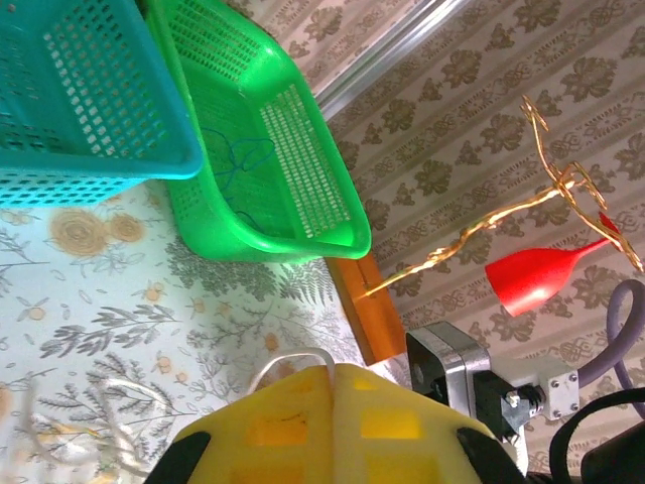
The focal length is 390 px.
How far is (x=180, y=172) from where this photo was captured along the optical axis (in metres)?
0.292

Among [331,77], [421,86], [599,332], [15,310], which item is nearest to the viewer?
[15,310]

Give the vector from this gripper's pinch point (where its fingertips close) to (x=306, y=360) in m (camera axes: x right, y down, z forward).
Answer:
(-0.024, 0.102, 0.362)

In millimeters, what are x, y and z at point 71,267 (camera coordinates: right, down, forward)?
(-199, 20, 303)

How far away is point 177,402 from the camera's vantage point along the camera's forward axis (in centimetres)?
31.6

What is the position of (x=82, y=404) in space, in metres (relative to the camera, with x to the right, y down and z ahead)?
(-0.166, 0.110, 0.264)

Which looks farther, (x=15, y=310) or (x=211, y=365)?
(x=211, y=365)

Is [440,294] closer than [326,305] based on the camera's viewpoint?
No

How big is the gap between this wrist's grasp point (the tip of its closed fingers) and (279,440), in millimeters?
23

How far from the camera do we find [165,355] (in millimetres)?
327

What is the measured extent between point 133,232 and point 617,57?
68.4 cm

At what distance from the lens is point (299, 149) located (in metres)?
0.589

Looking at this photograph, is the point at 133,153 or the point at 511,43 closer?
the point at 133,153

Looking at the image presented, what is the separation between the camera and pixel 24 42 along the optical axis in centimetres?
36.1

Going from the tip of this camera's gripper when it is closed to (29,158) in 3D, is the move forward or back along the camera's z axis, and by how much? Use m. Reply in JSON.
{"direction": "forward", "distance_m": 0.115}

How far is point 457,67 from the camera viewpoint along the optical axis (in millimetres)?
687

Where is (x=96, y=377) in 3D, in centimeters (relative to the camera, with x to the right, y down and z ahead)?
(-16.5, 9.7, 27.9)

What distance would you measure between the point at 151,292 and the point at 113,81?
0.627 feet

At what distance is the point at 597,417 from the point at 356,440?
0.657 m

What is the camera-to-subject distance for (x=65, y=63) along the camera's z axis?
36.1 centimetres

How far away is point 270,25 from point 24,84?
374mm

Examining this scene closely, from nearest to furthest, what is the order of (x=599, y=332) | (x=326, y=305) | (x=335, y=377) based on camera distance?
1. (x=335, y=377)
2. (x=326, y=305)
3. (x=599, y=332)

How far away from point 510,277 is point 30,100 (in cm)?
58.9

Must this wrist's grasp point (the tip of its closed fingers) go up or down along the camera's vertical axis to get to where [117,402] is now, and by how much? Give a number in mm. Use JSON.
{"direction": "down", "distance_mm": 82}

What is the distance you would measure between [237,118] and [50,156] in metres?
0.396

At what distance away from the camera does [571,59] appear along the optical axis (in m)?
0.594

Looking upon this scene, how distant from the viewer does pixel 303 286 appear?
52.2 centimetres
